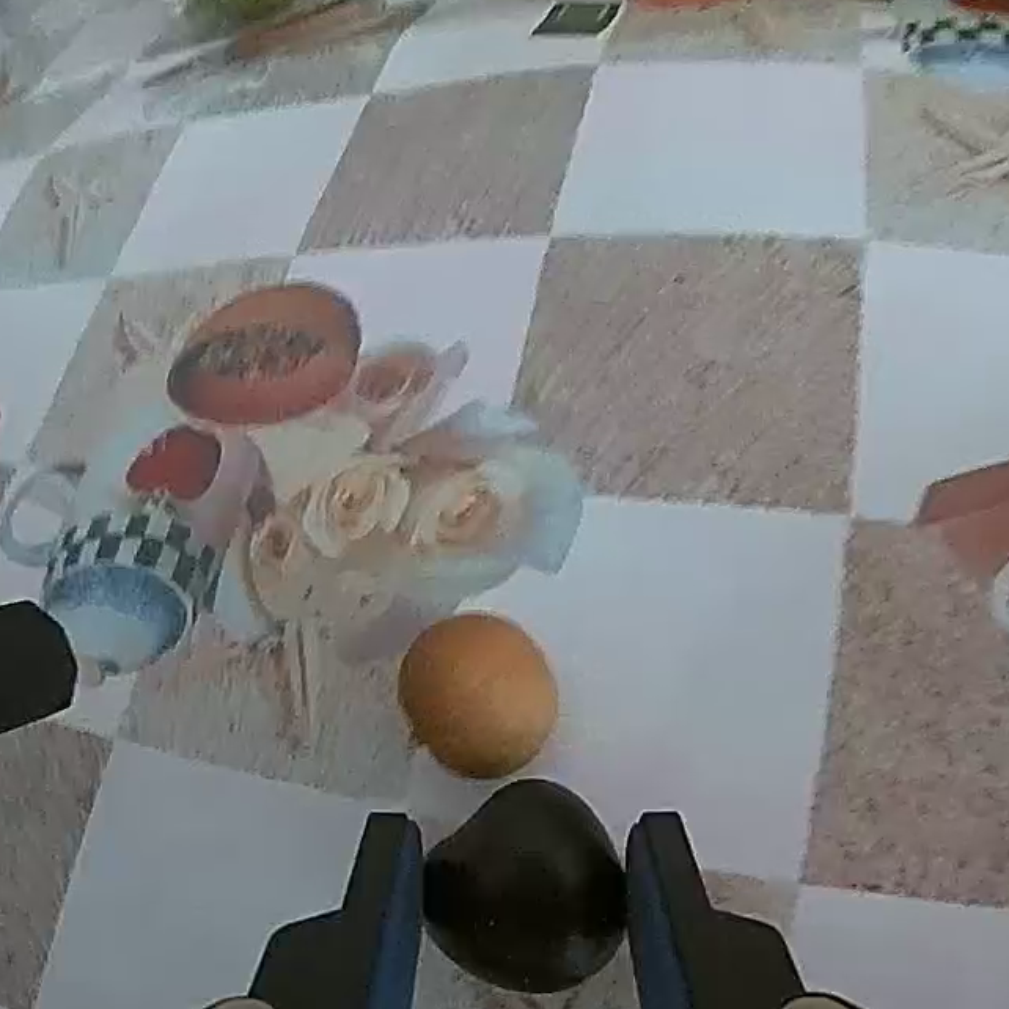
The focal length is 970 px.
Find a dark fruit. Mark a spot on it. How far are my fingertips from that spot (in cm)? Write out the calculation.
Where the fingertips would meet: at (520, 862), depth ~ 12.9 cm
Dark fruit: at (521, 893), depth ~ 11.9 cm
Forward = object depth - fingertip depth = 11.9 - 12.9 = -1.0 cm
Right of the fingertips ~ 0.0 cm
Down from the fingertips ~ 0.1 cm
Straight-line distance = sqrt(forward**2 + right**2 + down**2) = sqrt((-1.0)**2 + 0.0**2 + 0.1**2) = 1.0 cm
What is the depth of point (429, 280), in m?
0.205
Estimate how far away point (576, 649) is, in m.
0.161
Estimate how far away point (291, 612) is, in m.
0.181
